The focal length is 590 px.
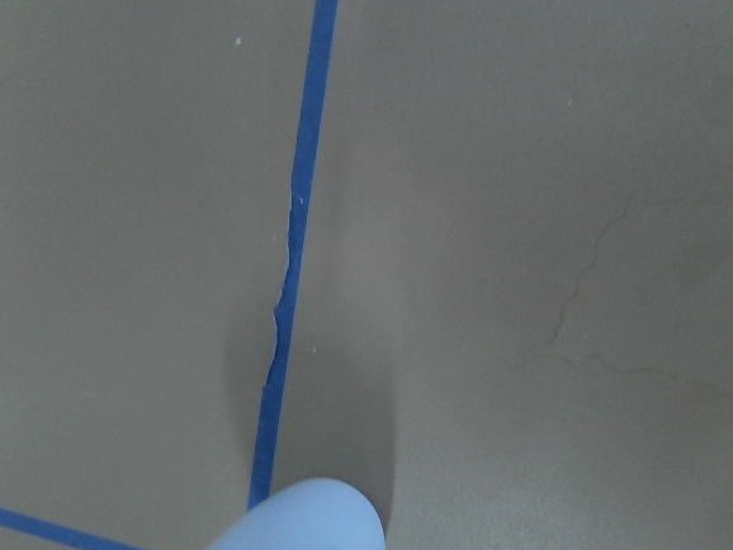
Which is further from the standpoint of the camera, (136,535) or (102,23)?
(136,535)

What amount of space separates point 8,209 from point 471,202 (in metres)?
0.230

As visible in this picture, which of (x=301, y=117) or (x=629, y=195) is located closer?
(x=629, y=195)

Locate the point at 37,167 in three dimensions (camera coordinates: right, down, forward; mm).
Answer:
(-162, -53, 290)

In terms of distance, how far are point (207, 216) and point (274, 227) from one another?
0.110 feet

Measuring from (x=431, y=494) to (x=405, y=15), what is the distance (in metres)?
0.211

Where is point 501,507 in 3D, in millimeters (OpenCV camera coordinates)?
(60, 103, 259)

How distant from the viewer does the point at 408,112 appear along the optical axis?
0.250 metres

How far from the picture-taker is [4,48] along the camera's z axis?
287 millimetres

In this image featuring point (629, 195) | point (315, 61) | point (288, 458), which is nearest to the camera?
point (629, 195)

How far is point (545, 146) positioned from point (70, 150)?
223mm

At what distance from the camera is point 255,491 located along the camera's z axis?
0.930ft

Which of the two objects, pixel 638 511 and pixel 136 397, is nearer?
pixel 638 511

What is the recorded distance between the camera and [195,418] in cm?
28.6

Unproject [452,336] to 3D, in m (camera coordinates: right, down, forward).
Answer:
(0.038, 0.027, 0.256)

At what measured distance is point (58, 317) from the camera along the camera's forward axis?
29.7 centimetres

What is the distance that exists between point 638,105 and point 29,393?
12.57 inches

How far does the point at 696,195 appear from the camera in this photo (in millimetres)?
229

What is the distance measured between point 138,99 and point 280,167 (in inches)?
3.04

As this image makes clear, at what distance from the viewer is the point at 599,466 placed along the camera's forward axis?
9.77 inches

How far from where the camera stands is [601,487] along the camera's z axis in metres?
0.249

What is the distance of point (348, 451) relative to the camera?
27.1 centimetres

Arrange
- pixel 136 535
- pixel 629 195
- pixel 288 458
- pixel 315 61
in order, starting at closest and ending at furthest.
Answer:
pixel 629 195
pixel 315 61
pixel 288 458
pixel 136 535
